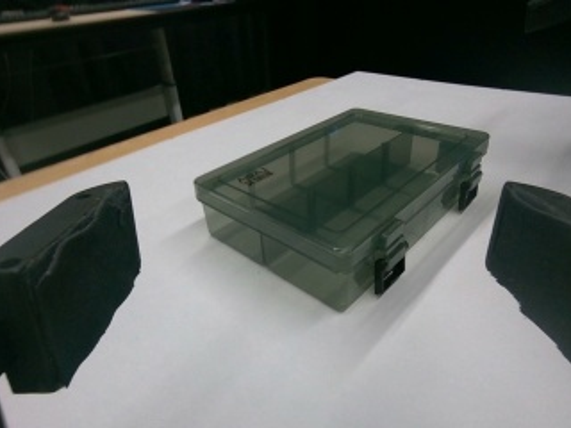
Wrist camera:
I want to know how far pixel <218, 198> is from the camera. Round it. 26 cm
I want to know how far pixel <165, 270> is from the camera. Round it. 26 cm
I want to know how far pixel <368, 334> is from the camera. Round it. 21 cm
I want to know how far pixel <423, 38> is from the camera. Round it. 87 cm
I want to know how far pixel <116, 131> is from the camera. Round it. 176 cm
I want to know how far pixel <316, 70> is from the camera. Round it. 125 cm
